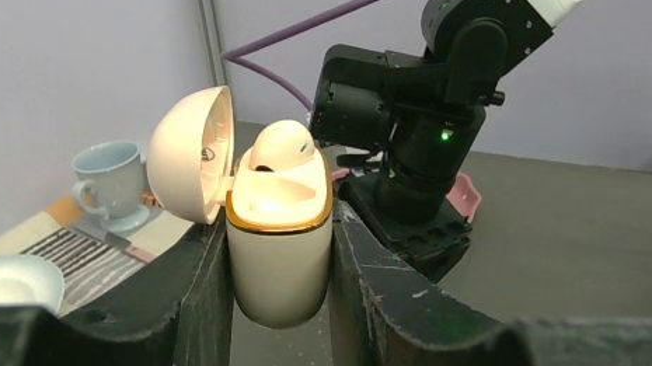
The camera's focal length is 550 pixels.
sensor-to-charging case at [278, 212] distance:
4.3 in
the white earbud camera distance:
5.2 in
